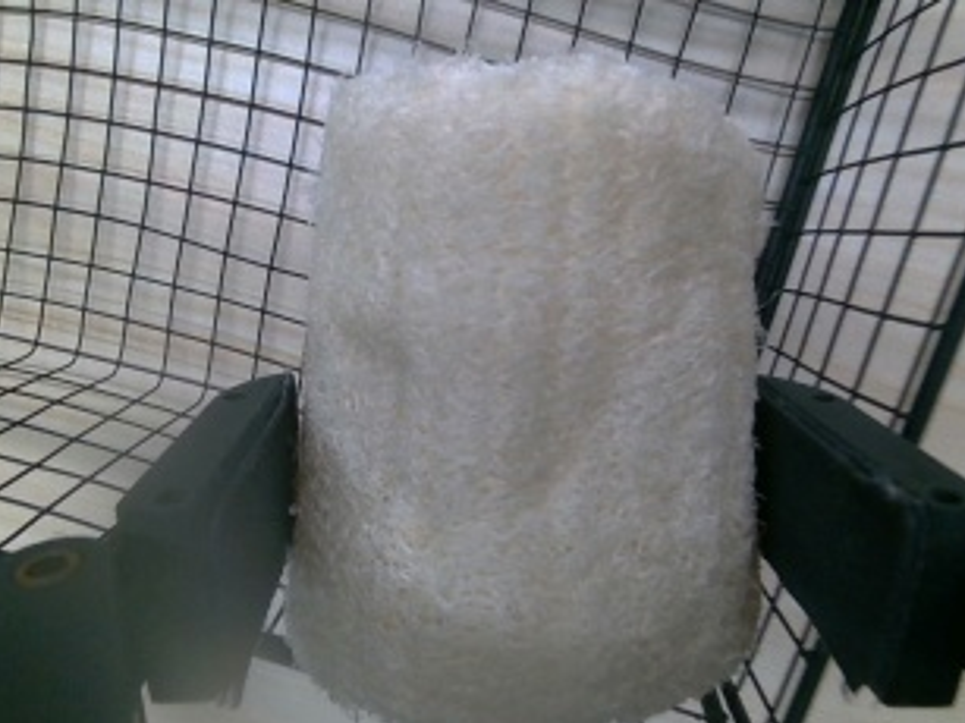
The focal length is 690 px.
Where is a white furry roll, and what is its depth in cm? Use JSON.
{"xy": [526, 605], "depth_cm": 7.5}
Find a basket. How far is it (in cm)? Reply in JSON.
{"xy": [58, 149], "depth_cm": 18.6}
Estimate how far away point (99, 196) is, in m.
0.186
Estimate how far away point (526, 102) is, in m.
0.068
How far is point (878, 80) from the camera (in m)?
0.151
